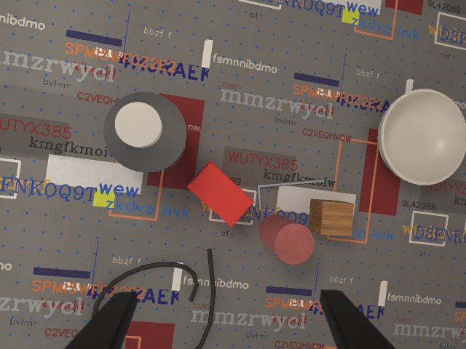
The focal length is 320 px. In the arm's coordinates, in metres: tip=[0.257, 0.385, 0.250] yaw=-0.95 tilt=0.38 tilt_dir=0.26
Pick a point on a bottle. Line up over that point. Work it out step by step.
Bottle: pixel (145, 132)
Spot straight below the gripper: (197, 209)
Error right in the image ≈ -0.040 m
Error up in the image ≈ 0.069 m
Image right, in the arm's axes = (cos(yaw), sin(yaw)) = (cos(-0.95), sin(-0.95)) = (0.582, -0.813)
Image up, in the arm's axes = (-sin(yaw), cos(yaw)) = (0.813, 0.582)
Move = error right × image right + error up × image up = -0.040 × (0.582, -0.813) + 0.069 × (0.813, 0.582) = (0.033, 0.073) m
Goal = tip + move = (0.257, 0.385) + (0.033, 0.073) = (0.290, 0.458) m
Length of the move = √(0.033² + 0.073²) = 0.080 m
Already lined up (within 0.02 m)? 0.080 ≥ 0.02, so no
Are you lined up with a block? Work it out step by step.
Block: pixel (220, 193)
Spot straight below the gripper: (197, 209)
Error right in the image ≈ 0.021 m
Error up in the image ≈ 0.021 m
Image right, in the arm's axes = (cos(yaw), sin(yaw)) = (cos(-0.95), sin(-0.95)) = (0.582, -0.813)
Image up, in the arm's axes = (-sin(yaw), cos(yaw)) = (0.813, 0.582)
Move = error right × image right + error up × image up = 0.021 × (0.582, -0.813) + 0.021 × (0.813, 0.582) = (0.029, -0.005) m
Goal = tip + move = (0.257, 0.385) + (0.029, -0.005) = (0.286, 0.380) m
Length of the move = √(0.029² + (-0.005)²) = 0.029 m
Lined up (within 0.02 m)? 0.029 ≥ 0.02, so no
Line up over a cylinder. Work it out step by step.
Cylinder: pixel (286, 238)
Spot straight below the gripper: (197, 209)
Error right in the image ≈ 0.083 m
Error up in the image ≈ -0.022 m
Image right, in the arm's axes = (cos(yaw), sin(yaw)) = (cos(-0.95), sin(-0.95)) = (0.582, -0.813)
Image up, in the arm's axes = (-sin(yaw), cos(yaw)) = (0.813, 0.582)
Move = error right × image right + error up × image up = 0.083 × (0.582, -0.813) + (-0.022) × (0.813, 0.582) = (0.030, -0.080) m
Goal = tip + move = (0.257, 0.385) + (0.030, -0.080) = (0.287, 0.305) m
Length of the move = √(0.030² + (-0.080)²) = 0.085 m
Already lined up (within 0.02 m)? 0.085 ≥ 0.02, so no
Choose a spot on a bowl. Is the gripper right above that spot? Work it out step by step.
Bowl: pixel (422, 137)
Spot straight below the gripper: (197, 209)
Error right in the image ≈ 0.280 m
Error up in the image ≈ 0.084 m
Image right, in the arm's axes = (cos(yaw), sin(yaw)) = (cos(-0.95), sin(-0.95)) = (0.582, -0.813)
Image up, in the arm's axes = (-sin(yaw), cos(yaw)) = (0.813, 0.582)
Move = error right × image right + error up × image up = 0.280 × (0.582, -0.813) + 0.084 × (0.813, 0.582) = (0.231, -0.179) m
Goal = tip + move = (0.257, 0.385) + (0.231, -0.179) = (0.488, 0.206) m
Length of the move = √(0.231² + (-0.179)²) = 0.292 m
Lined up (within 0.02 m)? 0.292 ≥ 0.02, so no
